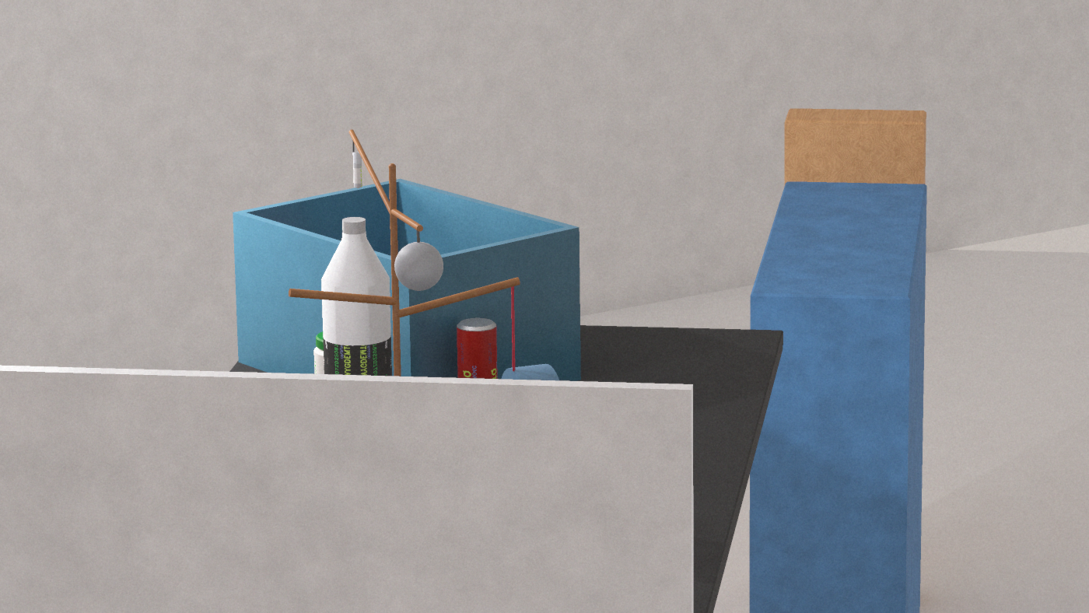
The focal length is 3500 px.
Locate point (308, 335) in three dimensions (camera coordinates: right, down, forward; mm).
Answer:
(-327, 40, 4843)

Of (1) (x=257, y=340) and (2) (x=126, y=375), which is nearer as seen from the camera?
(2) (x=126, y=375)

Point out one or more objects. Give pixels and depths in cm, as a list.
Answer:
- ball (418,266): 402.7 cm

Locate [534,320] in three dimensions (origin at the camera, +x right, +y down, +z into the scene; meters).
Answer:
(-0.013, 0.020, 4.803)

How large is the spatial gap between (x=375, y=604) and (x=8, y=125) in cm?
416.0

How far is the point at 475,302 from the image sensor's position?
472.6 centimetres

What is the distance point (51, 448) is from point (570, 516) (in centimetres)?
56.2

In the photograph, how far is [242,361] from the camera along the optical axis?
16.342 feet

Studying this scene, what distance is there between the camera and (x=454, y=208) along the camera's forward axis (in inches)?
197.17

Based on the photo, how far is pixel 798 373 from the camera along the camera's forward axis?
5495 millimetres

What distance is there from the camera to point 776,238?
19.044 feet

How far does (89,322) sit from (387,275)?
11.482 feet

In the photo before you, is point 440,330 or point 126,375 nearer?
point 126,375

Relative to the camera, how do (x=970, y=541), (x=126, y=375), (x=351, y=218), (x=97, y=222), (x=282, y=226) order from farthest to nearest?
(x=97, y=222), (x=970, y=541), (x=282, y=226), (x=351, y=218), (x=126, y=375)

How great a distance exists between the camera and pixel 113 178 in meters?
7.874

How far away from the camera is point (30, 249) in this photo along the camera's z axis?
780.2 centimetres

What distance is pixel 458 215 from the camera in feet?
16.417

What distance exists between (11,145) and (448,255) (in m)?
3.229
